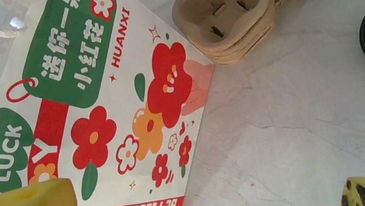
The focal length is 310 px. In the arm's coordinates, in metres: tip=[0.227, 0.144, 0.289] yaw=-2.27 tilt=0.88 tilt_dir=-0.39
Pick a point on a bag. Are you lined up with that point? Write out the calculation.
Bag: at (76, 93)
Spot straight below the gripper: (296, 195)
Offset right in the picture ≈ -0.119 m
Offset up in the picture ≈ 0.067 m
Picture right, in the arm's axes = (cos(yaw), sin(yaw)) = (cos(-2.27), sin(-2.27)) = (-0.644, -0.765)
Picture up, in the arm's axes = (-sin(yaw), cos(yaw)) = (0.765, -0.644)
Move = offset right × picture right + offset up × picture up = -0.119 × (-0.644, -0.765) + 0.067 × (0.765, -0.644) = (0.128, 0.048) m
Goal = tip + move = (0.227, 0.144) + (0.128, 0.048) = (0.355, 0.192) m
Distance to move = √(0.128² + 0.048²) = 0.137 m
Lined up (within 0.02 m)? 0.137 ≥ 0.02, so no
